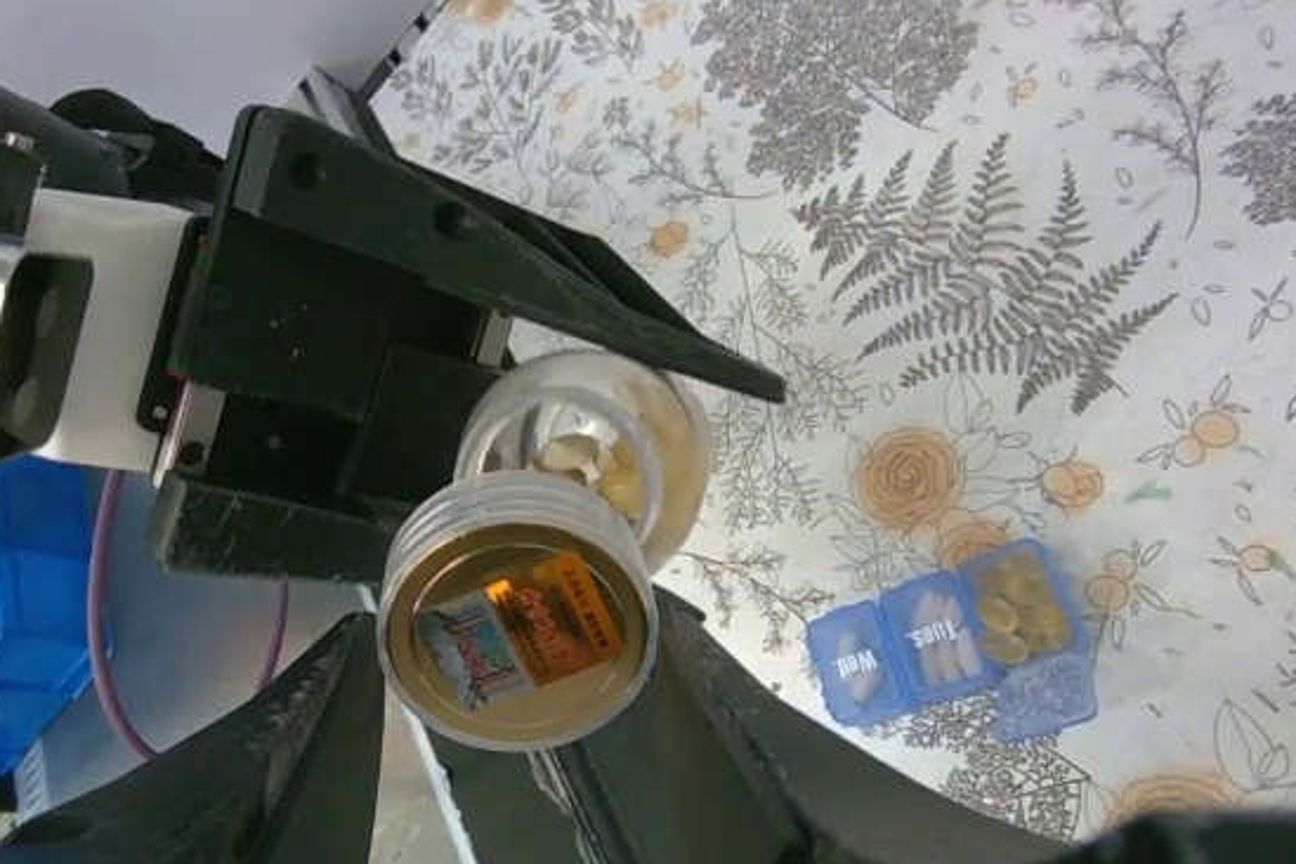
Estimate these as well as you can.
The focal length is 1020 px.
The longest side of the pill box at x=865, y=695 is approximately 40 mm.
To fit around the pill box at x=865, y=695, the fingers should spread 27 mm.
